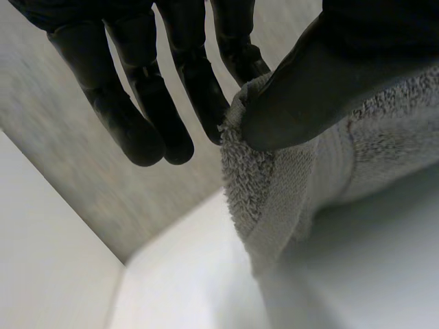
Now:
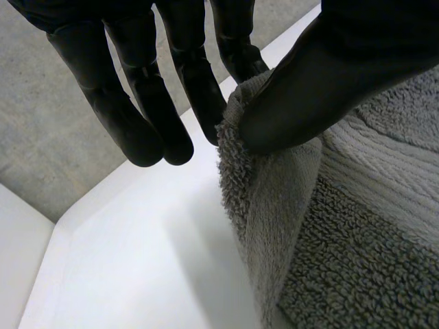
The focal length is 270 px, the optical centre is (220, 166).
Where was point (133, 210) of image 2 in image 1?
[198, 267]
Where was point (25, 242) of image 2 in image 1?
[104, 282]
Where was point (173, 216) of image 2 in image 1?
[235, 281]
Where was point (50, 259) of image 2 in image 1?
[123, 300]
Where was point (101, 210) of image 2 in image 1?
[168, 261]
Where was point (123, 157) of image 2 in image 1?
[186, 210]
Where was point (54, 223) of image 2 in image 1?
[124, 264]
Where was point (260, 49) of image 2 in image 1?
hidden
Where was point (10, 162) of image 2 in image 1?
[98, 209]
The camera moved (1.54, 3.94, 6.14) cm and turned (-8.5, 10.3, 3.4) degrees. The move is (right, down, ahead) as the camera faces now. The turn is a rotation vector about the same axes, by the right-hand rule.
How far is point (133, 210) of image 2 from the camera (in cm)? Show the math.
In image 1: (198, 267)
Lens distortion: small
Without the rotation = (198, 267) rotated by (8.5, -10.3, -3.4) degrees = (155, 228)
Parallax in x = 155 - 133 = 22 px
Pixels from centre = 155 - 220 = -65 px
Depth = (focal length * move right - pixels from centre * move ahead) / parallax = (270 * 1.54 - (-65) * 6.14) / 22 = (415.8 - (-399.1)) / 22 = 814.9 / 22 = 37.0 cm
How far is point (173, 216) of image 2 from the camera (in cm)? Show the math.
In image 1: (235, 281)
Lens distortion: small
Without the rotation = (235, 281) rotated by (8.5, -10.3, -3.4) degrees = (192, 237)
Parallax in y = 237 - 216 = 21 px
Pixels from centre = 237 - 166 = 71 px
Depth = (focal length * move down - pixels from centre * move ahead) / parallax = (270 * 3.94 - 71 * 6.14) / 21 = (1063.8 - 435.94) / 21 = 627.86 / 21 = 29.9 cm
